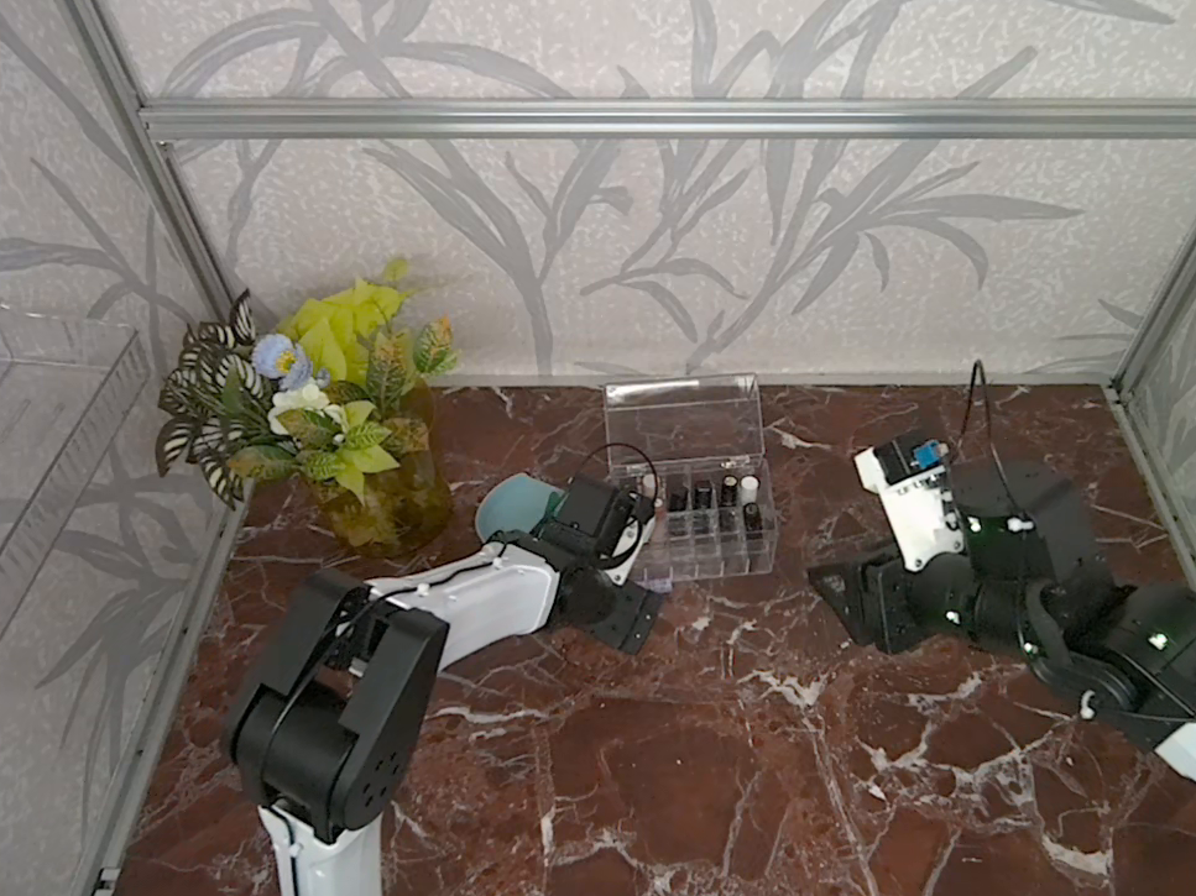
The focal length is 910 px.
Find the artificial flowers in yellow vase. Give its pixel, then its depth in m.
(333, 397), 0.898 m
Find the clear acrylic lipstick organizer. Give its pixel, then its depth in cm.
(706, 430), 118.3 cm
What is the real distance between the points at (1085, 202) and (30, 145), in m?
1.104
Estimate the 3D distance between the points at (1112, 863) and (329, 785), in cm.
71.6
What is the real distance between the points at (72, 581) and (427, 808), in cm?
41.3
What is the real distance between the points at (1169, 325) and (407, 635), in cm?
106.2
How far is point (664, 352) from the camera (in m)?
1.242
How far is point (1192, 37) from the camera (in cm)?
92.2
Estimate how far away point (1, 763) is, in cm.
79.6
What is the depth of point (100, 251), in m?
0.939
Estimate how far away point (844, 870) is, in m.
0.837
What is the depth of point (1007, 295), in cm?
118.2
